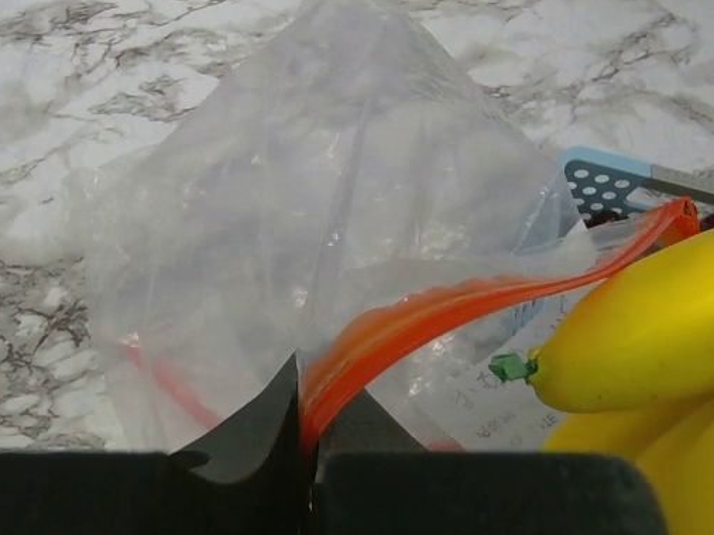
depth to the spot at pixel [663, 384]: 4.9 inches
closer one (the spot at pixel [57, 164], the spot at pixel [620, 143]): the spot at pixel [57, 164]
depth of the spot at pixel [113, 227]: 15.1 inches
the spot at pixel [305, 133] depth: 16.1 inches
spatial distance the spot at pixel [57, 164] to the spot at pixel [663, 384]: 16.1 inches
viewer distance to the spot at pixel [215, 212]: 15.1 inches
